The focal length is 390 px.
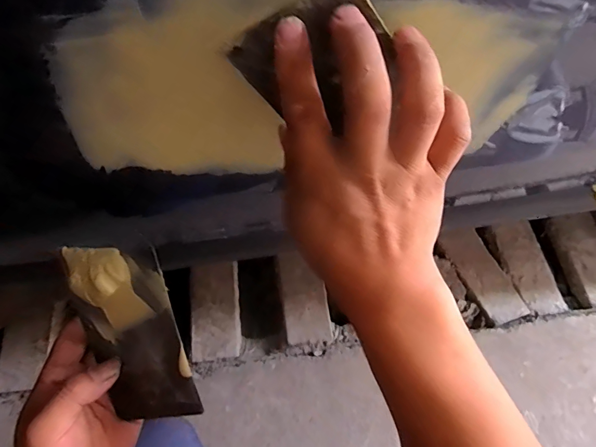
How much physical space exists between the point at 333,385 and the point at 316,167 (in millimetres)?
717

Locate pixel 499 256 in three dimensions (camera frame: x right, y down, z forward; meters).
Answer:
(0.503, 0.082, 0.977)

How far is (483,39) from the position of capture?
23.5 centimetres

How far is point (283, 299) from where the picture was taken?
868 mm

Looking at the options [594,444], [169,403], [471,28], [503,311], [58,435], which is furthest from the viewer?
[503,311]

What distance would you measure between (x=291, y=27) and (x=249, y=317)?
3.063ft

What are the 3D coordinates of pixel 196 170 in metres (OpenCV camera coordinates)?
(-0.073, -0.038, 0.284)

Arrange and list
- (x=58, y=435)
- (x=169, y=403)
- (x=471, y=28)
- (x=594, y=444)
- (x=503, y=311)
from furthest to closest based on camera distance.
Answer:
1. (x=503, y=311)
2. (x=594, y=444)
3. (x=169, y=403)
4. (x=58, y=435)
5. (x=471, y=28)

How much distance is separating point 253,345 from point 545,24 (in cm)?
80.1

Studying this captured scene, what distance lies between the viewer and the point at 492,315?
91.2 centimetres

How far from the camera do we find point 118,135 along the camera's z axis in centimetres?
25.1

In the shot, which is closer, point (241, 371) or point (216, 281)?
point (241, 371)

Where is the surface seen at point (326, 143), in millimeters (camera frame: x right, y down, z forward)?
(14, -41, 199)

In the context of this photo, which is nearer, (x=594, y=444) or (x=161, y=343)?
(x=161, y=343)

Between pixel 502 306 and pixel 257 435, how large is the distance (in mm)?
622

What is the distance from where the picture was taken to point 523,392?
0.769 meters

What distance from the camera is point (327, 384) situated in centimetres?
81.4

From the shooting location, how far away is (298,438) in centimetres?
75.4

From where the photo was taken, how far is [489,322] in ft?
2.969

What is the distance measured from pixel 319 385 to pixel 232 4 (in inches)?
30.11

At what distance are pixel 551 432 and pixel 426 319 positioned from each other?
779 mm

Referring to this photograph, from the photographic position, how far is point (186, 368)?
272 millimetres

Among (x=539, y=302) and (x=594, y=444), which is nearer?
(x=594, y=444)
